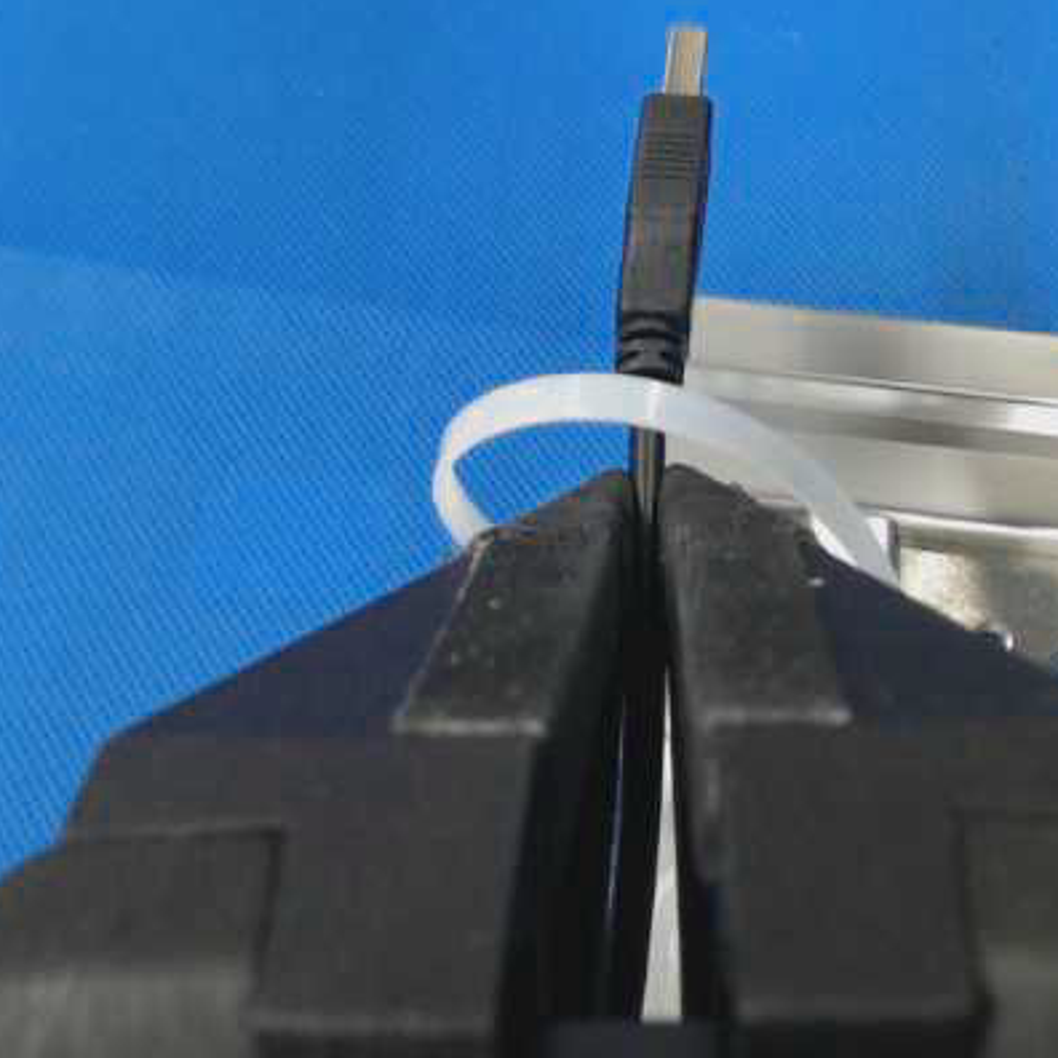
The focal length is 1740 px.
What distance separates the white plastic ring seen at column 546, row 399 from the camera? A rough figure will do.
149 millimeters.
